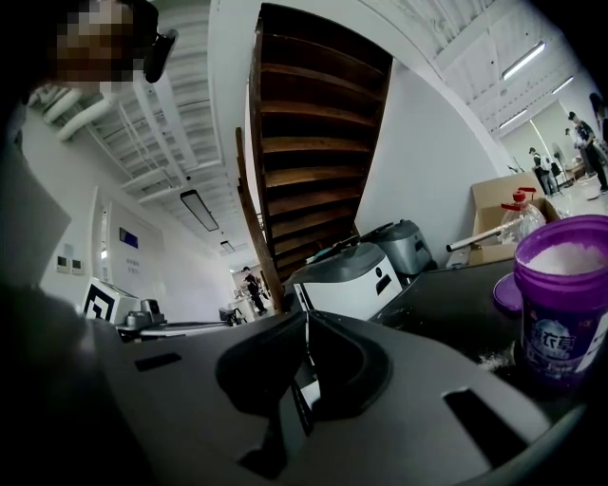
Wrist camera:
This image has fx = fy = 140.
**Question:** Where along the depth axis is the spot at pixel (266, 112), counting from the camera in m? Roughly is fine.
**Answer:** Approximately 0.73 m

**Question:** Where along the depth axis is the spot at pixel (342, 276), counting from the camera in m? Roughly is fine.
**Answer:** Approximately 0.60 m

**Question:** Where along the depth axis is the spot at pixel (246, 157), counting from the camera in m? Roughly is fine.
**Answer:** Approximately 1.25 m

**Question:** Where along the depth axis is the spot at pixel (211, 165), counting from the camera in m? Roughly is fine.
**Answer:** Approximately 1.21 m

